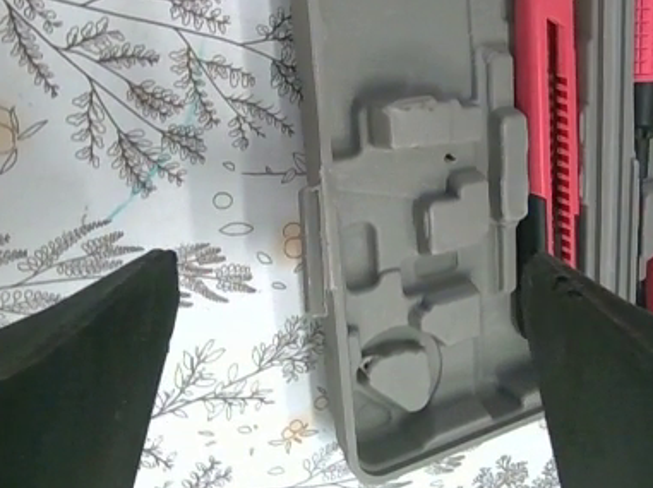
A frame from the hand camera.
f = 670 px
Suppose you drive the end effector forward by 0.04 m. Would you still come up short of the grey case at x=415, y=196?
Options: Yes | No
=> Yes
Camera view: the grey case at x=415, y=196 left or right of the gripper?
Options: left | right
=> right
